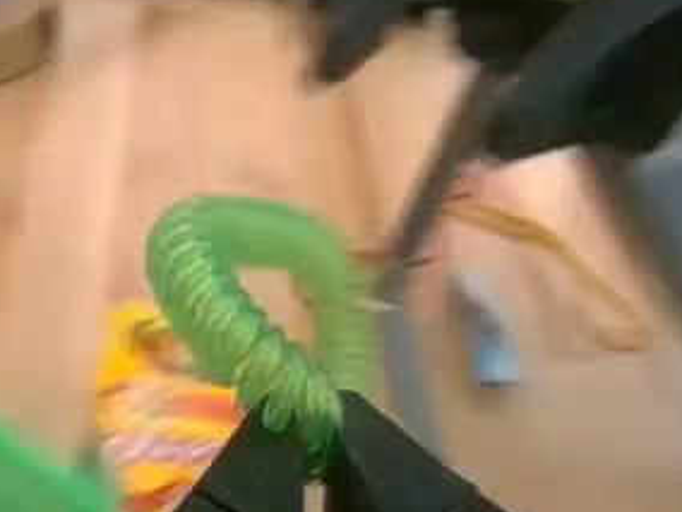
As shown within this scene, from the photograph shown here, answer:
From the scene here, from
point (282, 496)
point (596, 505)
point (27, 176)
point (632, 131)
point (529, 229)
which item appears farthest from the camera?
point (529, 229)

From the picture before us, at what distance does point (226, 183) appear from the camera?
1.352 ft

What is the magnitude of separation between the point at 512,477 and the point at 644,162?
0.523 ft

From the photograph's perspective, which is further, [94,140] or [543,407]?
[94,140]

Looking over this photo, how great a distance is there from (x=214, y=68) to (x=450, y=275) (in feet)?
0.67

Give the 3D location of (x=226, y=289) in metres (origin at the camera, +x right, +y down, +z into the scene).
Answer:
(-0.015, 0.004, 0.100)

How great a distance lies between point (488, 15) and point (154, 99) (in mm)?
273

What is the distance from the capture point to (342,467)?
0.285ft

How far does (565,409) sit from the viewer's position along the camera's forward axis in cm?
35.9

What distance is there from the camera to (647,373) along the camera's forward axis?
1.279ft

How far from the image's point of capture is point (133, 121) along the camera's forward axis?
43.2cm

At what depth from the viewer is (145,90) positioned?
456 mm

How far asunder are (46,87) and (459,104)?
24.1cm

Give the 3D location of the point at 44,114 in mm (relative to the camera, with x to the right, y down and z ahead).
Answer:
(-163, -78, 415)

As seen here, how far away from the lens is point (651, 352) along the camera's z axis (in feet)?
1.31

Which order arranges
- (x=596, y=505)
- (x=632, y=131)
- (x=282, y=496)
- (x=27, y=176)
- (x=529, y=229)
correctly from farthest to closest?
1. (x=529, y=229)
2. (x=27, y=176)
3. (x=596, y=505)
4. (x=632, y=131)
5. (x=282, y=496)

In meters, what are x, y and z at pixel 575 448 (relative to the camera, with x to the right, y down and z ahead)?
(0.099, 0.082, 0.344)

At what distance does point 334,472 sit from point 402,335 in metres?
0.28

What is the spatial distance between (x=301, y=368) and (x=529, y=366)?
0.959 ft

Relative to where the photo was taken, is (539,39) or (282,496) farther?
(539,39)

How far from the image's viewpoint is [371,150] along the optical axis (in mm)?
467

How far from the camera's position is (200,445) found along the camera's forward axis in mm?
263

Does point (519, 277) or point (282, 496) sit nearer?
point (282, 496)
